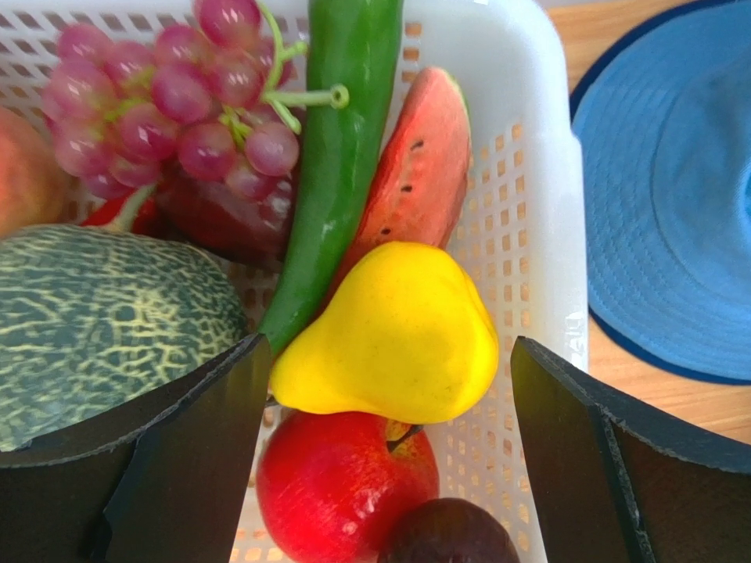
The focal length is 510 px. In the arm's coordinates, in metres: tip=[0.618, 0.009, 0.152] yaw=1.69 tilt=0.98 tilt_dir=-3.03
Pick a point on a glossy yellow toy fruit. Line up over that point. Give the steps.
Glossy yellow toy fruit: pixel (391, 358)
Going straight down, the gripper lands at: (390, 350)
Error right in the picture ≈ 0.000 m
Error up in the picture ≈ -0.003 m
Picture right, in the arm's axes = (cos(yaw), sin(yaw)) = (cos(1.69), sin(1.69)) = (-0.119, 0.993)
Picture up, in the arm's axes = (-sin(yaw), cos(yaw)) = (-0.993, -0.119)
Move = error right × picture right + error up × picture up = 0.000 × (-0.119, 0.993) + (-0.003) × (-0.993, -0.119) = (0.003, 0.000) m
New position = tip + move = (0.618, 0.009) + (0.003, 0.000) = (0.621, 0.009) m
Distance to move = √(0.003² + 0.000²) = 0.003 m
Lined up to begin with (within 0.02 m)? 0.003 < 0.02, so yes
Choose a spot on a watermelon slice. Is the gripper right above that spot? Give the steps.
Watermelon slice: pixel (419, 182)
Going straight down, the gripper lands at: (390, 350)
Error right in the picture ≈ 0.011 m
Error up in the picture ≈ 0.064 m
Picture right, in the arm's axes = (cos(yaw), sin(yaw)) = (cos(1.69), sin(1.69)) = (-0.119, 0.993)
Picture up, in the arm's axes = (-sin(yaw), cos(yaw)) = (-0.993, -0.119)
Move = error right × picture right + error up × picture up = 0.011 × (-0.119, 0.993) + 0.064 × (-0.993, -0.119) = (-0.065, 0.003) m
New position = tip + move = (0.618, 0.009) + (-0.065, 0.003) = (0.553, 0.012) m
Distance to move = √((-0.065)² + 0.003²) = 0.065 m
Lined up (within 0.02 m)? 0.065 ≥ 0.02, so no
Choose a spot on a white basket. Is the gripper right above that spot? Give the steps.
White basket: pixel (489, 40)
Going straight down, the gripper lands at: (390, 350)
Error right in the picture ≈ 0.036 m
Error up in the picture ≈ 0.115 m
Picture right, in the arm's axes = (cos(yaw), sin(yaw)) = (cos(1.69), sin(1.69)) = (-0.119, 0.993)
Picture up, in the arm's axes = (-sin(yaw), cos(yaw)) = (-0.993, -0.119)
Move = error right × picture right + error up × picture up = 0.036 × (-0.119, 0.993) + 0.115 × (-0.993, -0.119) = (-0.118, 0.022) m
New position = tip + move = (0.618, 0.009) + (-0.118, 0.022) = (0.500, 0.031) m
Distance to move = √((-0.118)² + 0.022²) = 0.120 m
Lined up (within 0.02 m)? 0.120 ≥ 0.02, so no
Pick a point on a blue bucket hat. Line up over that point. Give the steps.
Blue bucket hat: pixel (728, 106)
Going straight down, the gripper lands at: (390, 350)
Error right in the picture ≈ 0.135 m
Error up in the picture ≈ 0.098 m
Picture right, in the arm's axes = (cos(yaw), sin(yaw)) = (cos(1.69), sin(1.69)) = (-0.119, 0.993)
Picture up, in the arm's axes = (-sin(yaw), cos(yaw)) = (-0.993, -0.119)
Move = error right × picture right + error up × picture up = 0.135 × (-0.119, 0.993) + 0.098 × (-0.993, -0.119) = (-0.113, 0.122) m
New position = tip + move = (0.618, 0.009) + (-0.113, 0.122) = (0.505, 0.131) m
Distance to move = √((-0.113)² + 0.122²) = 0.166 m
Lined up to begin with (within 0.02 m)? 0.166 ≥ 0.02, so no
